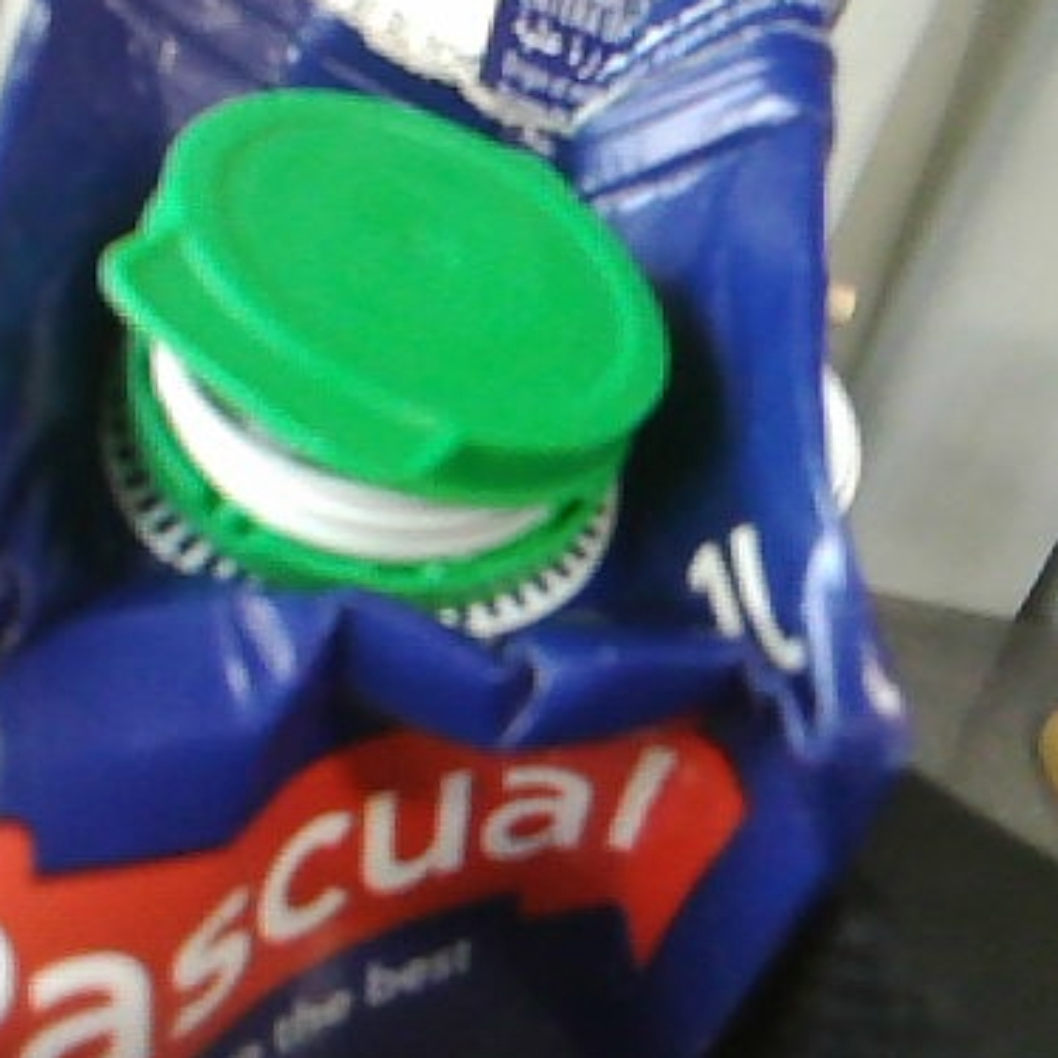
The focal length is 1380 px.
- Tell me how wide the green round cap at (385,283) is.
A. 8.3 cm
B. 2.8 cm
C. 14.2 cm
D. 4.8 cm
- B
